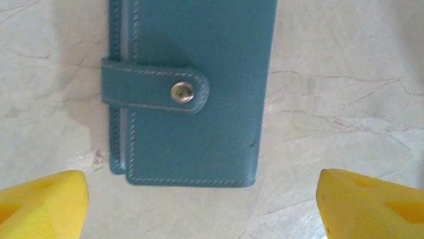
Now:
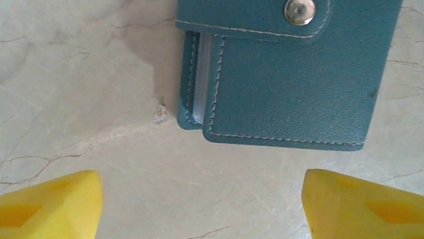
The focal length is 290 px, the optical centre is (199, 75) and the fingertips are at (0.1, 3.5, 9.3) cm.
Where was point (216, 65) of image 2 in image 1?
[130, 129]
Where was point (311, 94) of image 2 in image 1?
[203, 148]
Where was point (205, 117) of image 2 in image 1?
[127, 167]
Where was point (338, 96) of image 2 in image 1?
[224, 148]
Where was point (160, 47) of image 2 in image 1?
[92, 114]
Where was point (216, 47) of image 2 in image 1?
[129, 117]
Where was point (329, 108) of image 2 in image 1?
[219, 157]
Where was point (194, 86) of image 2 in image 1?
[119, 143]
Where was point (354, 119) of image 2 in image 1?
[240, 164]
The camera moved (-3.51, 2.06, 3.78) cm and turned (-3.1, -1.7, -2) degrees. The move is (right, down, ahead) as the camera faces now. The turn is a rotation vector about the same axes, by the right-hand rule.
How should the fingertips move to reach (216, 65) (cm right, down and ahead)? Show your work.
Match in image 1: (130, 129)
Lens distortion: small
Without the rotation = (130, 129) rotated by (3.1, 1.7, 2) degrees = (138, 110)
Parallax in x = 138 − 216 = -78 px
Pixels from centre = 138 − 199 = -61 px
Depth = (focal length × move right − pixels from centre × move ahead) / parallax = (290 × (-3.51) − (-61) × 3.78) / (-78) = (-1017.9 − (-230.58)) / (-78) = -787.32 / (-78) = 10.1 cm
Right of the camera = (x − centre x) × depth / focal length = (216 − 199) × 10.1 / 290 = 0.6 cm
Down from the camera = (y − centre y) × depth / focal length = (65 − 75) × 10.1 / 290 = -0.3 cm
From the fingertips = (right, down, depth) − fingertips = (0.6, -0.3, 10.1) − (0.1, 3.5, 9.3) = (0.5, -3.8, 0.8) cm
Between the fingers? no
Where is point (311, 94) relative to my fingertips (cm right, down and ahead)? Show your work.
Match in image 1: (203, 148)
Lens distortion: small
Without the rotation = (203, 148) rotated by (3.1, 1.7, 2) degrees = (209, 132)
Parallax in x = 209 − 311 = -102 px
Pixels from centre = 209 − 199 = 10 px
Depth = (focal length × move right − pixels from centre × move ahead) / parallax = (290 × (-3.51) − 10 × 3.78) / (-102) = (-1017.9 − 37.8) / (-102) = -1055.7 / (-102) = 10.3 cm
Right of the camera = (x − centre x) × depth / focal length = (311 − 199) × 10.3 / 290 = 4.0 cm
Down from the camera = (y − centre y) × depth / focal length = (94 − 75) × 10.3 / 290 = 0.7 cm
From the fingertips = (right, down, depth) − fingertips = (4.0, 0.7, 10.3) − (0.1, 3.5, 9.3) = (3.9, -2.8, 1.0) cm
Between the fingers? no
